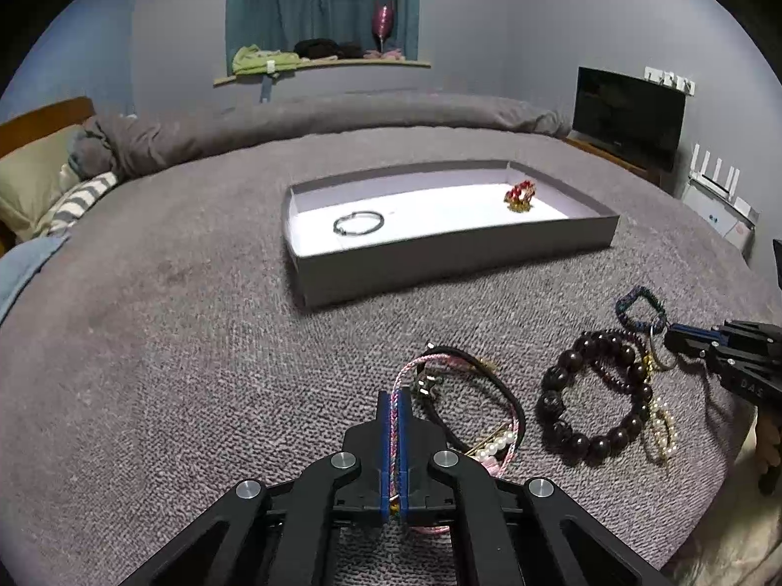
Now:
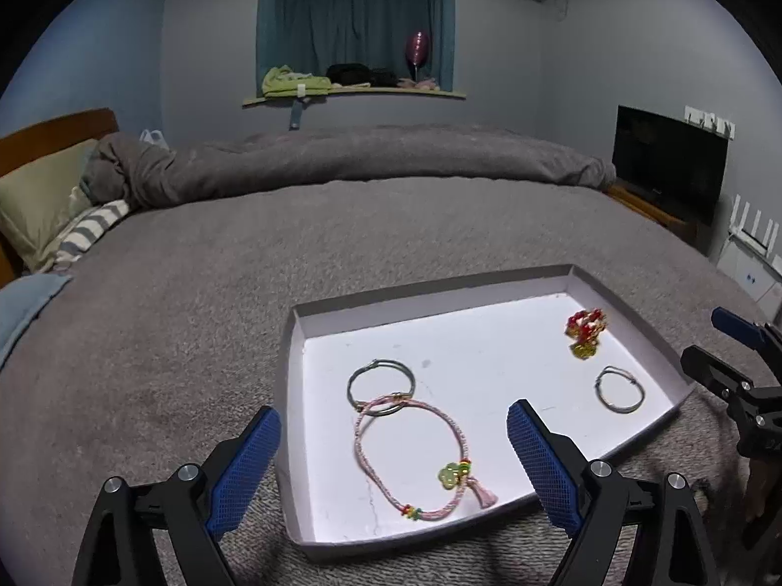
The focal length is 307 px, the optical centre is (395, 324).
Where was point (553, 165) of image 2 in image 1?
[510, 115]
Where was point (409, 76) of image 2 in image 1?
[375, 48]
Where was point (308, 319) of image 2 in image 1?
[301, 197]
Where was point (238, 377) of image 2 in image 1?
[246, 233]
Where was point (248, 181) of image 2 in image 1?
[231, 140]
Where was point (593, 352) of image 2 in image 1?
[527, 210]
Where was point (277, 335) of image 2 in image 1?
[275, 212]
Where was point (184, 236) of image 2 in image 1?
[178, 183]
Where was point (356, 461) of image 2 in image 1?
hidden
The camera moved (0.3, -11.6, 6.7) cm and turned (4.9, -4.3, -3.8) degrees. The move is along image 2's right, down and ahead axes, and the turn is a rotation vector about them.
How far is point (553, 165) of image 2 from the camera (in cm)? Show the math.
Same point in image 1: (510, 115)
Lens distortion: too large to triangulate
Depth by eye ≈ 76.3 cm
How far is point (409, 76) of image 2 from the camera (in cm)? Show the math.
Same point in image 1: (375, 48)
Lens distortion: too large to triangulate
Depth by eye ≈ 208.9 cm
